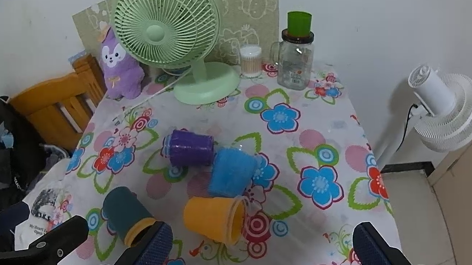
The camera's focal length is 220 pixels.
Scanning the photo from the right edge inward, does the orange cup show up later than the white floor fan at pixel (449, 116)?
yes
Counting the green fan at pixel (166, 14) and the white floor fan at pixel (449, 116), how many lie further left in the image than the white floor fan at pixel (449, 116): one or none?
one
